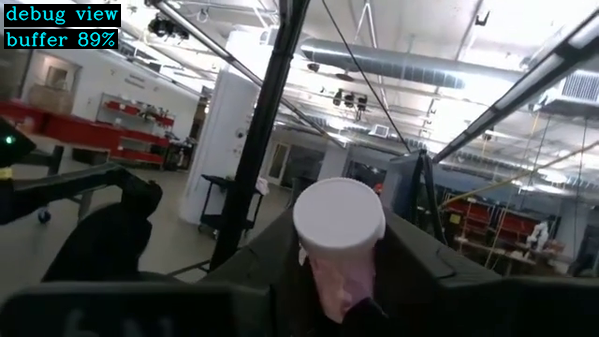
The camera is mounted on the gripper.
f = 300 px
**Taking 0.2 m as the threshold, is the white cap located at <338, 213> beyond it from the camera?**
no

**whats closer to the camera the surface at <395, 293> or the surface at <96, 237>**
the surface at <395, 293>

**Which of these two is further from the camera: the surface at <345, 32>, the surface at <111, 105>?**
the surface at <111, 105>

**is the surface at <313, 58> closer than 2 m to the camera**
no

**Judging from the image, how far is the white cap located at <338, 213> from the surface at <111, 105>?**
about 5.84 m

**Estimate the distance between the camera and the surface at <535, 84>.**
about 2.16 m

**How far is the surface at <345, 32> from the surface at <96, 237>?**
about 3.27 m

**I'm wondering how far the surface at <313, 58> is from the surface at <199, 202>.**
about 2.52 m

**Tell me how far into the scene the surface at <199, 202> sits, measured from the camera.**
about 4.35 m

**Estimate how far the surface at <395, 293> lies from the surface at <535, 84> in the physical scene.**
about 2.75 m

